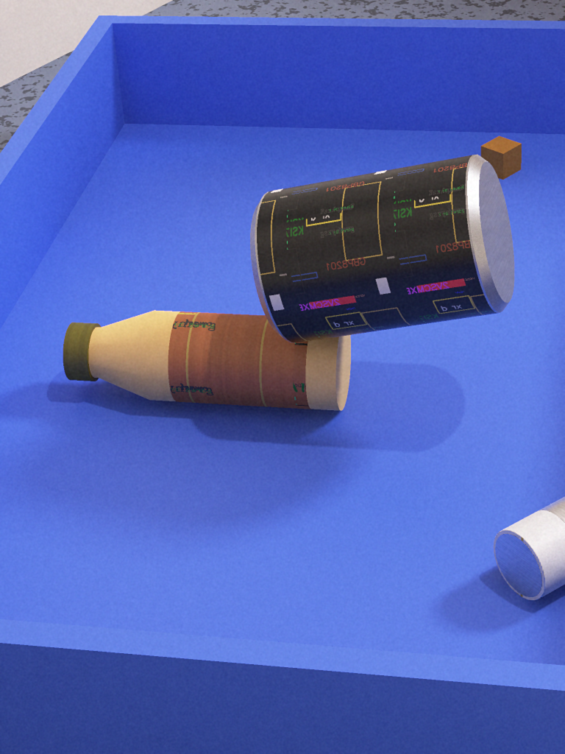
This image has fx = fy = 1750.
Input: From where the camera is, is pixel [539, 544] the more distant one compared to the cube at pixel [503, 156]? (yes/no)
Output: no
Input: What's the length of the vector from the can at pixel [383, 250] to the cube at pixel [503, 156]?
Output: It's about 30.7 centimeters.
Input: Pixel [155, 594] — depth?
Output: Maybe 77.4 centimeters.
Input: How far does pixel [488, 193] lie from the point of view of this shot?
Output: 80.3 centimeters, roughly.
